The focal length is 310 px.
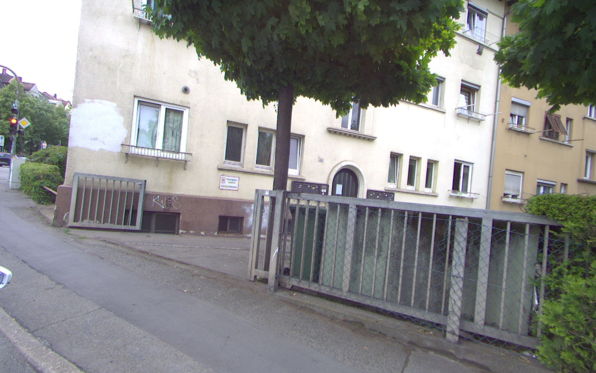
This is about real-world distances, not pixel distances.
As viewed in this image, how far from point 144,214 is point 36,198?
3.22m

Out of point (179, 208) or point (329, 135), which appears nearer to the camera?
point (179, 208)

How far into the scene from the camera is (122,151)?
6928 millimetres

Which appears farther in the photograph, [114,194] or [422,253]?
[114,194]

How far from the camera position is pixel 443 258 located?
312 cm

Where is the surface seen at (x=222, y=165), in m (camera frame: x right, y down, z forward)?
(-1.98, -0.72, 7.90)

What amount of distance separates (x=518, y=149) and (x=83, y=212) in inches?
610

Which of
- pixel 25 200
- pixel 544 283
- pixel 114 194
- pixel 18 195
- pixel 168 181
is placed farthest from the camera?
pixel 18 195

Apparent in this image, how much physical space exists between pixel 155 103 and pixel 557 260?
778 cm

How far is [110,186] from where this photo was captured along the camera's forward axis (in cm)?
689

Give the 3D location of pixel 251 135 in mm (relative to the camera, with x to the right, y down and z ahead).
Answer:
(-1274, -1518, 8214)

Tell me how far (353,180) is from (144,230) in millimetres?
6945

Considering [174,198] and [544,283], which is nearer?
[544,283]

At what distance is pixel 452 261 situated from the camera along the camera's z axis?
3039 mm

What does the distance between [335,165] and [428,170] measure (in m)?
4.58

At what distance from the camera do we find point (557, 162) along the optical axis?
14.0m

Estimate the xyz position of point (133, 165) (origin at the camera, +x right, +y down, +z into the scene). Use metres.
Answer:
(-3.83, -0.66, 7.06)

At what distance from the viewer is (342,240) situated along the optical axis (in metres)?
3.62

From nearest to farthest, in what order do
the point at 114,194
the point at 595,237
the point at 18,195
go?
the point at 595,237
the point at 114,194
the point at 18,195

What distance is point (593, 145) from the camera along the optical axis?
49.1 ft

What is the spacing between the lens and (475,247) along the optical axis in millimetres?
2949

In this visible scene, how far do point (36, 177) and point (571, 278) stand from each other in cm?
1117

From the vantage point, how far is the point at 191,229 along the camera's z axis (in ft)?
24.7
